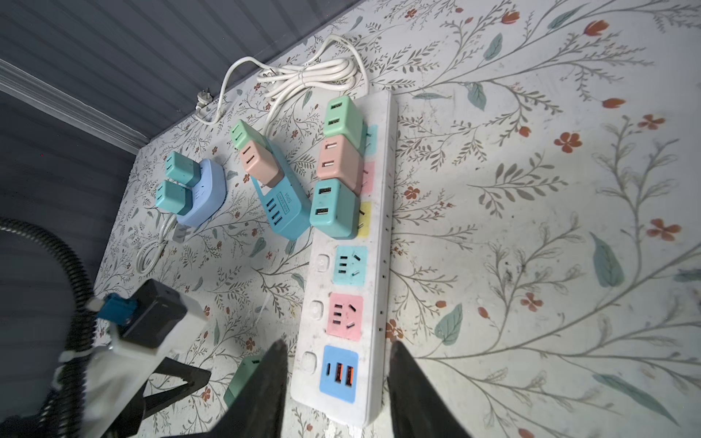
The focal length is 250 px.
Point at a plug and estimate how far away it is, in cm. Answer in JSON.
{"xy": [339, 157], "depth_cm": 21.7}
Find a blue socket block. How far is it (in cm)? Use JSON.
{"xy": [339, 365], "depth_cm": 20.7}
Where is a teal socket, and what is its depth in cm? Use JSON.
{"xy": [181, 168], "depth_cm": 39.8}
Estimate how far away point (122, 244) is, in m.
0.578
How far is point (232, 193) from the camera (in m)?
0.417
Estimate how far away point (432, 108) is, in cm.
27.2
